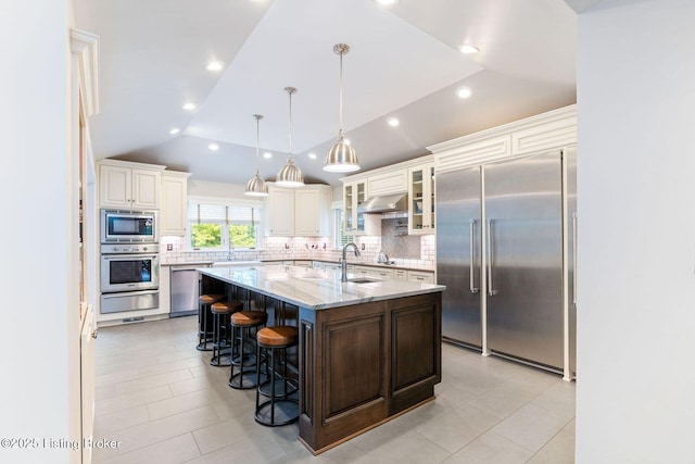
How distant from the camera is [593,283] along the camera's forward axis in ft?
4.91

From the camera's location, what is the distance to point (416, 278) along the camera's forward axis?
477cm

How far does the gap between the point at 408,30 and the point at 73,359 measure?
3.00 meters

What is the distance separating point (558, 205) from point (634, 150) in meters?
2.09

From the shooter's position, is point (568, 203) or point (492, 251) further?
point (492, 251)

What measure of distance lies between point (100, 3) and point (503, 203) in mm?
3704

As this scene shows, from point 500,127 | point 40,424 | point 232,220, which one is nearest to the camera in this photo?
point 40,424

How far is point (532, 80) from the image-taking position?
10.6 ft

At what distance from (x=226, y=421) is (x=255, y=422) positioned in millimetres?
222

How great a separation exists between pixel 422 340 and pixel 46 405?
7.56 ft

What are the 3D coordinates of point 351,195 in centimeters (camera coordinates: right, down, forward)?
(7, -71, 657)

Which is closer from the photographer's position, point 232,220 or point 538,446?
point 538,446

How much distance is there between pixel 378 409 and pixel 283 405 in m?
0.81

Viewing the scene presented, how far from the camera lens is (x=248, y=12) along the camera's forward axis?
2.28 metres

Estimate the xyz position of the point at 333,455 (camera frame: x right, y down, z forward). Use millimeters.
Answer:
(-84, 1387, 2107)

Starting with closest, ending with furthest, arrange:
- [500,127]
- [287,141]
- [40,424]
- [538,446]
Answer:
1. [40,424]
2. [538,446]
3. [500,127]
4. [287,141]

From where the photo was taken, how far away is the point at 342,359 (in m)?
2.28

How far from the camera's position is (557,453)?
7.00 ft

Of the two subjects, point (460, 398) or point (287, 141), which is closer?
point (460, 398)

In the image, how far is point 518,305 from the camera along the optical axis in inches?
142

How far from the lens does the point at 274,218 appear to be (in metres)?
7.18

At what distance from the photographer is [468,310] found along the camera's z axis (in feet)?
13.4

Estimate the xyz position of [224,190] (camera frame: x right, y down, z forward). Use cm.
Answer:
(-252, -84, 696)
